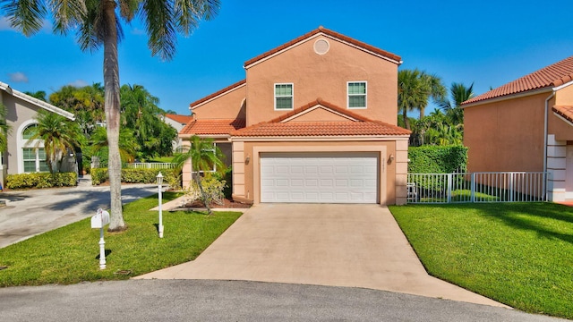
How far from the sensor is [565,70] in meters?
15.6

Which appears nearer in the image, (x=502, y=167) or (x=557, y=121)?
(x=557, y=121)

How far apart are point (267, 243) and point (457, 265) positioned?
14.9 feet

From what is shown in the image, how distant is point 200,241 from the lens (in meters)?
9.44

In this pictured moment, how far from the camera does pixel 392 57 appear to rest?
1591 centimetres

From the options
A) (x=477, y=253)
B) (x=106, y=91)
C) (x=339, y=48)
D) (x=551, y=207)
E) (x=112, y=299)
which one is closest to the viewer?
(x=112, y=299)

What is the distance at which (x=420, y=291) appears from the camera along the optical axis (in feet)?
20.6

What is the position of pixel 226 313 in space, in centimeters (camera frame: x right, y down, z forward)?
(-91, 234, 541)

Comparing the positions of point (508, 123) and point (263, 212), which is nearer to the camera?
point (263, 212)

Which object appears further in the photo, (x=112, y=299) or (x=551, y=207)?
(x=551, y=207)

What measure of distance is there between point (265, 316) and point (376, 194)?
33.1ft

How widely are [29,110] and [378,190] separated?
21.3 metres

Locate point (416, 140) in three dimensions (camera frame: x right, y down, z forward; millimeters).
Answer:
(12056, -1864, 32594)

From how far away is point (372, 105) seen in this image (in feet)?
53.5

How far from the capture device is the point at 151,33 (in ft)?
36.3

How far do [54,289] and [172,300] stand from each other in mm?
2391

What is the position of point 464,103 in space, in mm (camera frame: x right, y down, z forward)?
(10715, -3482, 21234)

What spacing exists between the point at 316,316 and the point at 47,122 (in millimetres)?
21467

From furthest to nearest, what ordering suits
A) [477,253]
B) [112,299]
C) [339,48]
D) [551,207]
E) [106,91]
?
[339,48] → [551,207] → [106,91] → [477,253] → [112,299]

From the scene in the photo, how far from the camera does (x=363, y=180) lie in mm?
14562

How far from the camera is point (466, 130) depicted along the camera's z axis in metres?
21.5

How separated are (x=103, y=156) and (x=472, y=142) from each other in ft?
79.7

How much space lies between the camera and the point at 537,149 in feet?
50.0
